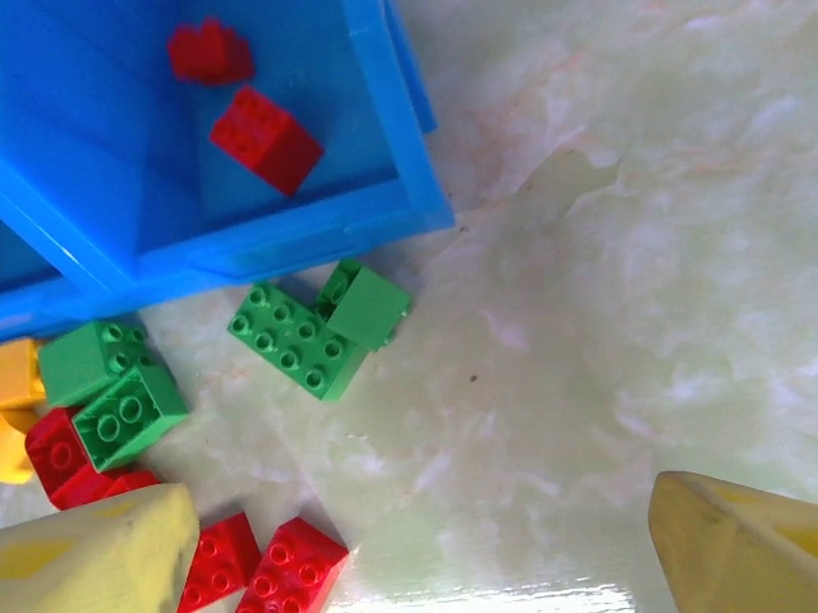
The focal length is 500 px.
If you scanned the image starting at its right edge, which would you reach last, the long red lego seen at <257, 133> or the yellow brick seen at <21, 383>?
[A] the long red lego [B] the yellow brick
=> [B]
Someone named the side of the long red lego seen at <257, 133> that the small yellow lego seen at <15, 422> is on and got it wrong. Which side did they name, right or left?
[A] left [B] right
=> [B]
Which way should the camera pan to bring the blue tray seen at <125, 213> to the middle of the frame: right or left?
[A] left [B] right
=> [A]
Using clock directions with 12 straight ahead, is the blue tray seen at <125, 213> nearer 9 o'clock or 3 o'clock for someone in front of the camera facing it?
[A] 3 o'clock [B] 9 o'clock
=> [A]
